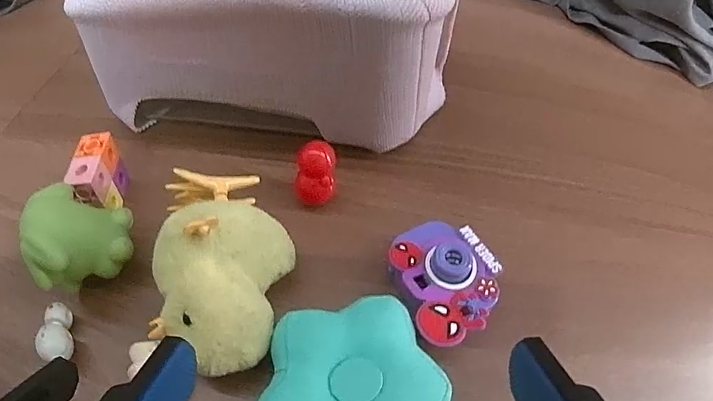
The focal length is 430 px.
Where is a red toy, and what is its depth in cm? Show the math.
Location: (316, 161)
Endpoints: (314, 206), (316, 140)
Apparent size = sqrt((316 - 314)^2 + (206 - 140)^2) = 66 px
Real size ≈ 3.5 cm
Distance = focal length * real size / apparent size = 430 * 3.5 / 66 = 22.8 cm
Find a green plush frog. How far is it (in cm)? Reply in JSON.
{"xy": [70, 240], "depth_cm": 17.0}
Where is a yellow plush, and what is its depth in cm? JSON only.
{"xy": [218, 250], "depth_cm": 16.6}
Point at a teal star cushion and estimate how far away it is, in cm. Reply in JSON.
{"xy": [355, 386], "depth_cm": 15.5}
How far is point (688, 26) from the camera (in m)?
0.335
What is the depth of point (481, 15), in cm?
42.0
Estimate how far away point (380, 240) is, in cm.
22.8
